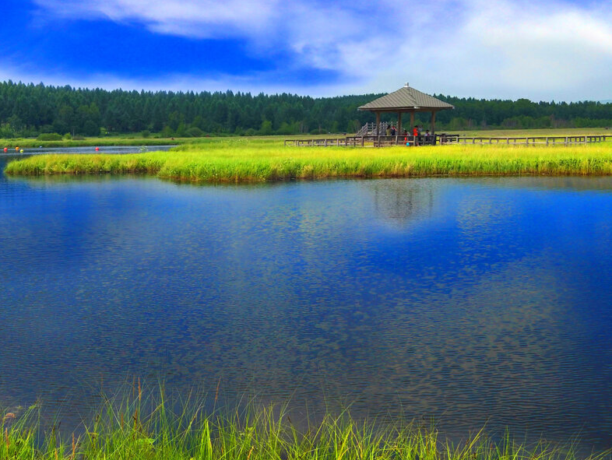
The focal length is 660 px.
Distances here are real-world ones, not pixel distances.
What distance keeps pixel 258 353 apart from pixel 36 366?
9.25 ft

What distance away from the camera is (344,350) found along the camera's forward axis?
9.04 m

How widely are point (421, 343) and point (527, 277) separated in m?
4.79

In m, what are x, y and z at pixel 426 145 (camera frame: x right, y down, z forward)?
(9.61, -6.82, 53.53)

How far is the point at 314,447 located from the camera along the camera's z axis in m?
5.86

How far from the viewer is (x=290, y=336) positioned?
964 cm

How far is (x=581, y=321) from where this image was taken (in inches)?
412

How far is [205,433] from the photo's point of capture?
5.14 m

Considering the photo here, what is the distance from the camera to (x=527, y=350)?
9.09 m

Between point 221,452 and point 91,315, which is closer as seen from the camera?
point 221,452

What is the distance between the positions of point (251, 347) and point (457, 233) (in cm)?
1035

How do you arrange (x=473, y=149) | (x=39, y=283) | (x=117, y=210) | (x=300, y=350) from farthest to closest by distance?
(x=473, y=149)
(x=117, y=210)
(x=39, y=283)
(x=300, y=350)

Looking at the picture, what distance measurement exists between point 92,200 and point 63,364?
66.6 feet

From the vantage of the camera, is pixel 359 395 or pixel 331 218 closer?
pixel 359 395

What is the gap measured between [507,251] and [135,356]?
1001 centimetres

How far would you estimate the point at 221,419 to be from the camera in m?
6.66

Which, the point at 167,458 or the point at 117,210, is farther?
the point at 117,210

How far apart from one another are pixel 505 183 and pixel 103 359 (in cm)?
2694

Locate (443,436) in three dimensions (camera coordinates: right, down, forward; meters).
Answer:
(1.29, 1.95, 6.47)

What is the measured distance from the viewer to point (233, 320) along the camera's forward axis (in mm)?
10422

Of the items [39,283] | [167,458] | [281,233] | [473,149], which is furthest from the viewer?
[473,149]

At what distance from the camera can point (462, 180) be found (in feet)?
110

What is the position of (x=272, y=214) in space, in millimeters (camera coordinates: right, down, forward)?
(-1142, -526, 22253)
